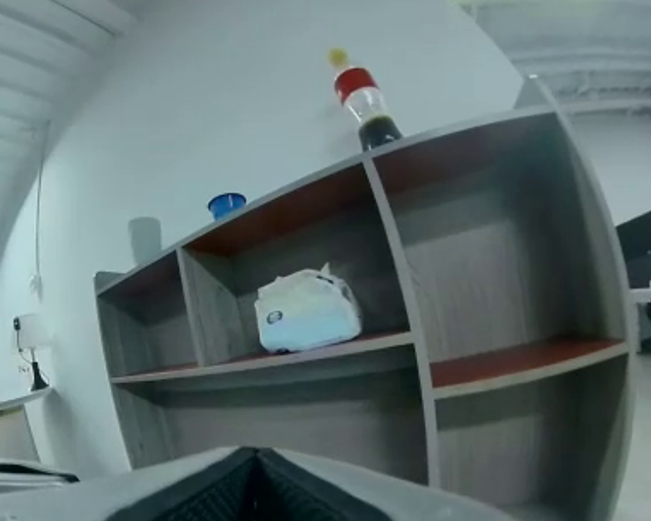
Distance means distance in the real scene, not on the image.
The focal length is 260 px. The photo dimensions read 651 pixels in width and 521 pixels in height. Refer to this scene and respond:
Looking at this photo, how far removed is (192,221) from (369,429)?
1.868ft

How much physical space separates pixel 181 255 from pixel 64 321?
969 millimetres

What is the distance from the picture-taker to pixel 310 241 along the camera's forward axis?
464 mm

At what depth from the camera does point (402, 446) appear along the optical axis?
0.36 metres

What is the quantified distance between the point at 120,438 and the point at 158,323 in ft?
1.63

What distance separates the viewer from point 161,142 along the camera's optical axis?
2.098ft

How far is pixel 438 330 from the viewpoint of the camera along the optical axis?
1.258 ft

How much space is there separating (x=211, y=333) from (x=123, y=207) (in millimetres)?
595

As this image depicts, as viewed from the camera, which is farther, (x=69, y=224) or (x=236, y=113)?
(x=69, y=224)

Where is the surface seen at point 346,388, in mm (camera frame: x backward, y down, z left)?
(-399, 209, -41)

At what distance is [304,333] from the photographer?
313 mm

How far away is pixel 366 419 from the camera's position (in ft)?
1.25

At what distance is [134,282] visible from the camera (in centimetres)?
45.4

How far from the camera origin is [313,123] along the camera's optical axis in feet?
1.65

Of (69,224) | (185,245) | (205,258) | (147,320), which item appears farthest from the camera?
(69,224)

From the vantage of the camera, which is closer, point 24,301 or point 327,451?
point 327,451

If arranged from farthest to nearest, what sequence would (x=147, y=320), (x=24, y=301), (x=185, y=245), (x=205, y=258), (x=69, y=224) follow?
(x=24, y=301) → (x=69, y=224) → (x=147, y=320) → (x=205, y=258) → (x=185, y=245)

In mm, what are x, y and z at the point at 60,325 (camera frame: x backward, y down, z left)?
(-734, 231, 1154)

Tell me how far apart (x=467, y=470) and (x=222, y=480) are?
17.99 inches

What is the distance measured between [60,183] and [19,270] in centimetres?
89.5

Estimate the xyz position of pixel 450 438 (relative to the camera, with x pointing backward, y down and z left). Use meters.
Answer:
(-0.345, 0.264, -0.214)

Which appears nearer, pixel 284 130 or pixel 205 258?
pixel 205 258

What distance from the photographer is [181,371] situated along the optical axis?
1.143 feet
